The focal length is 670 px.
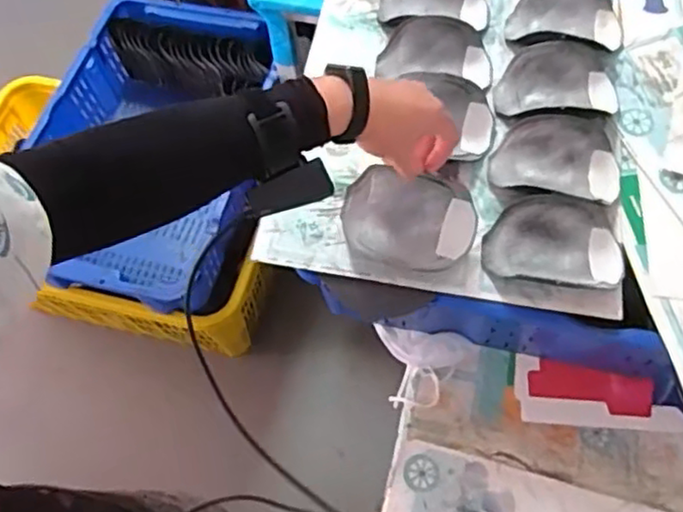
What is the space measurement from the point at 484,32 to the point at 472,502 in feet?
1.902

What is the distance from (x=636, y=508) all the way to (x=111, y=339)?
52.89 inches

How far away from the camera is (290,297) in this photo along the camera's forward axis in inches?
72.77

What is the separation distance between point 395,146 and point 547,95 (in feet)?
0.984

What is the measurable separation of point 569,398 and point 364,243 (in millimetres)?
334

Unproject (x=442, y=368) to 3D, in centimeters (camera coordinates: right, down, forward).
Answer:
(12.6, 13.7, 84.4)

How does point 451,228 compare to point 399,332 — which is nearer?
point 451,228

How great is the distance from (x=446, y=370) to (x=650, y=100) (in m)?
0.412

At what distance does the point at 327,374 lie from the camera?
1696mm

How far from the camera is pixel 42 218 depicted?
403 mm

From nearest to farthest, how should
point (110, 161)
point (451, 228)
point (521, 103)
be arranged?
point (110, 161)
point (451, 228)
point (521, 103)

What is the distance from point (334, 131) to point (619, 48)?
18.68 inches

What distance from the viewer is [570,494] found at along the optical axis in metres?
0.777

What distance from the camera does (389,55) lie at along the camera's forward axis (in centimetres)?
84.3

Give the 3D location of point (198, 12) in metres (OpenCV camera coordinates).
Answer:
(-0.315, -0.541, 1.449)

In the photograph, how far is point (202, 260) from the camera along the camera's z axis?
125.2 centimetres

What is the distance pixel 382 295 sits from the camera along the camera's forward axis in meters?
0.727

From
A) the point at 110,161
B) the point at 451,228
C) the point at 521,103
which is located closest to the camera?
the point at 110,161

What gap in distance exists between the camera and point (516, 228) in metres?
0.718

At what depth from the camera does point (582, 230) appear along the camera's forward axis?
0.713m

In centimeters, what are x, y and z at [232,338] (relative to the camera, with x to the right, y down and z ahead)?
(-24.2, 17.8, 150.3)

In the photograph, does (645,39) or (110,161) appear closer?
(110,161)

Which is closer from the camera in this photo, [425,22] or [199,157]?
[199,157]
